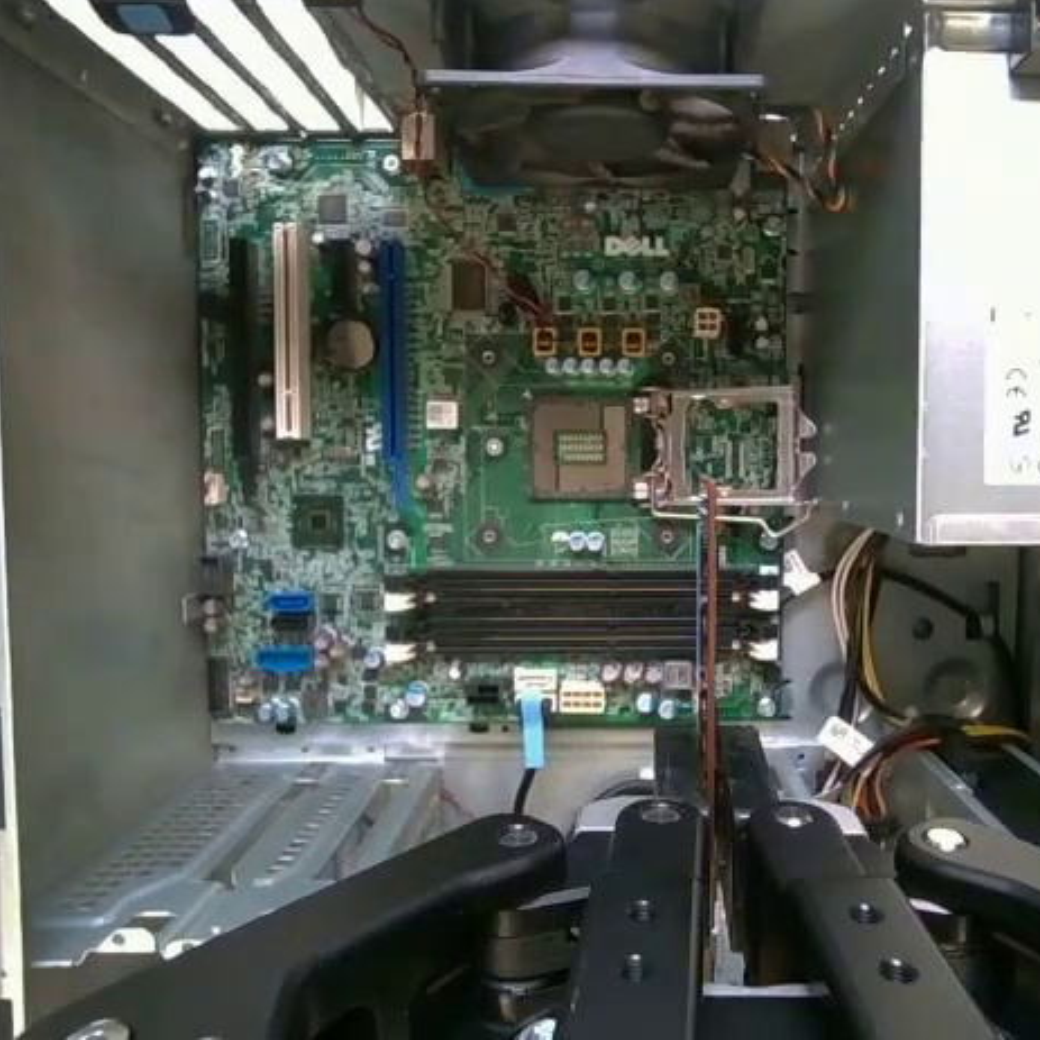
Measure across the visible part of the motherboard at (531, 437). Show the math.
Actual size ≈ 24.5 cm
Opposite edges: (203, 432), (794, 441)
Size in the image = √((794 − 203)² + (441 − 432)²) = 591 px
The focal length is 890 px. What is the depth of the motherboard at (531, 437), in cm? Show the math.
Depth = focal length × actual size ÷ size in the image = 890 × 24.5 ÷ 591 = 36.9 cm
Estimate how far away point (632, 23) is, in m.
0.228
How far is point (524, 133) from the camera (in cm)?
26.7
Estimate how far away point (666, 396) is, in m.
0.369
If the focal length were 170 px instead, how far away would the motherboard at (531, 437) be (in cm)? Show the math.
Depth = focal length × actual size ÷ size in the image = 170 × 24.5 ÷ 591 = 7.0 cm
